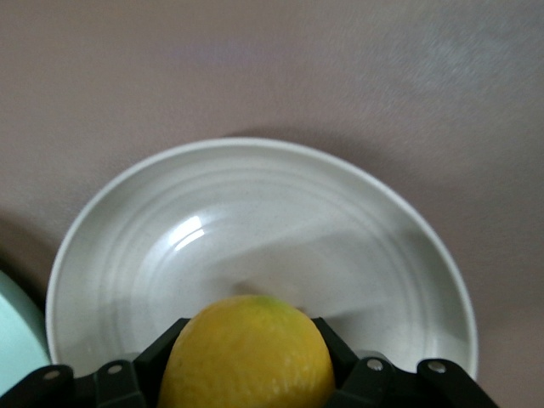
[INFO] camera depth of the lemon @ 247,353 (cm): 10.3
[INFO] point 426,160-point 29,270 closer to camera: point 426,160
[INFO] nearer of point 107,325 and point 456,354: point 456,354
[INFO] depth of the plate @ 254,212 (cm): 15.4
